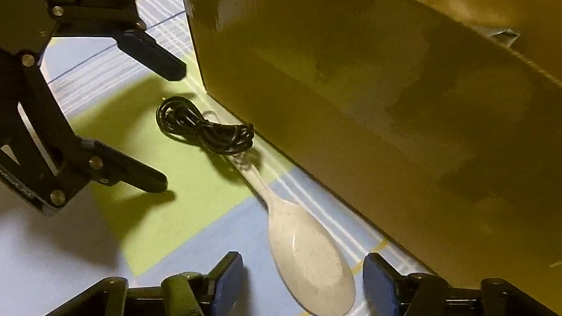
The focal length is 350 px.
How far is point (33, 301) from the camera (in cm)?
15.4
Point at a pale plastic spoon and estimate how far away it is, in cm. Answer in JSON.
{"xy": [316, 275], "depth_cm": 16.2}
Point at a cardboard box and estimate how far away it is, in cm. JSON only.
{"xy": [447, 134], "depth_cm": 11.3}
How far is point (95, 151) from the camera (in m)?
0.135
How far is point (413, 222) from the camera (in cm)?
16.0
